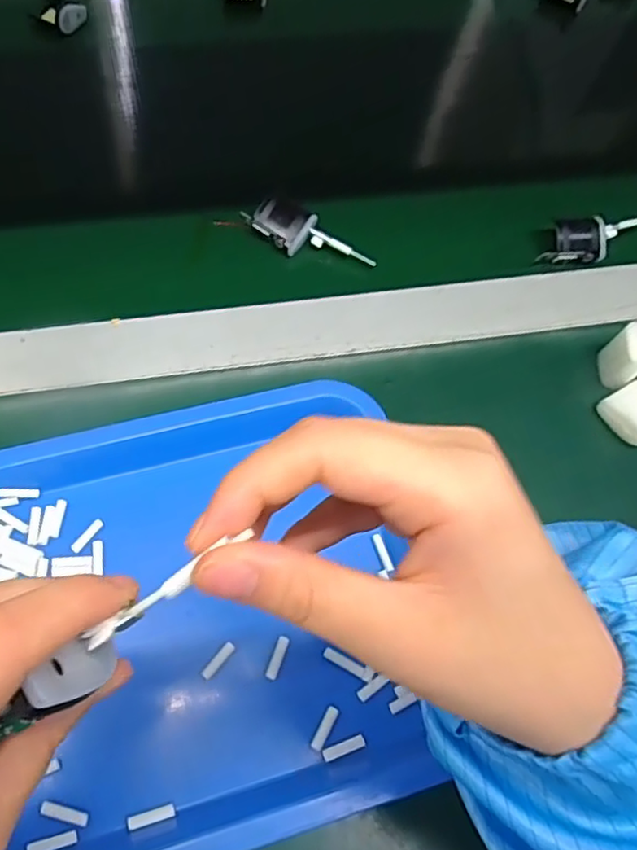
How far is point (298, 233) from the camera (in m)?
0.467
